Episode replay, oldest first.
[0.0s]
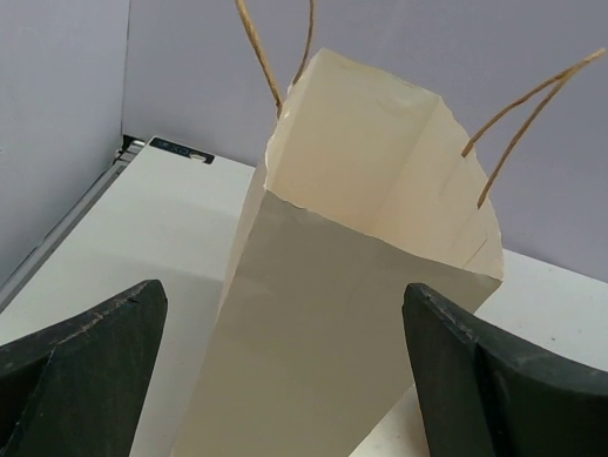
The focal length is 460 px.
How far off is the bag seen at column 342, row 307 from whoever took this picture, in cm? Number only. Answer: 22.8
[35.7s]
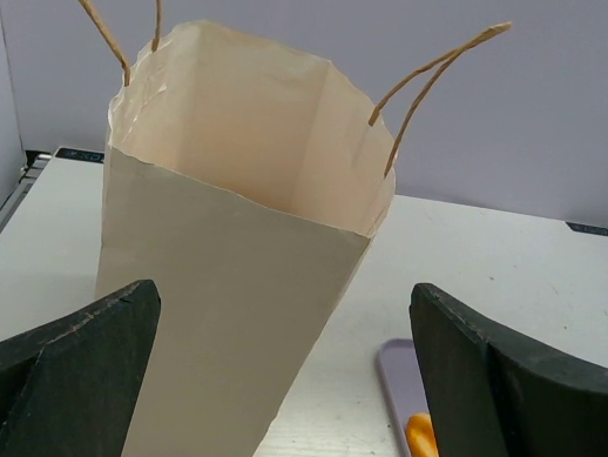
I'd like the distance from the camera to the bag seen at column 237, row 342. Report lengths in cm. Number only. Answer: 24.4
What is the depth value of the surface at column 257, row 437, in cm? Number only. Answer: 29.9
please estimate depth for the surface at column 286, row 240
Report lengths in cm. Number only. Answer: 20.2
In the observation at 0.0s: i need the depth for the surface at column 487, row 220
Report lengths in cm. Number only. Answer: 27.9
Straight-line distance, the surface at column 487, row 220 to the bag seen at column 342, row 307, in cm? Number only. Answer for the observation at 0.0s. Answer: 11.4
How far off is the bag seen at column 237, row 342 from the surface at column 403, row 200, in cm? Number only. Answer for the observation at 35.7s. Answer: 67.7
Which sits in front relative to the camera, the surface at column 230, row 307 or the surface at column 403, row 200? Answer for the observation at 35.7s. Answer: surface at column 230, row 307
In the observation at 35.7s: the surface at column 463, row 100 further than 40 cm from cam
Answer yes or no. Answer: yes
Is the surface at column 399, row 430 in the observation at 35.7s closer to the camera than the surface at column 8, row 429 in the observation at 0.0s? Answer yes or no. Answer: no
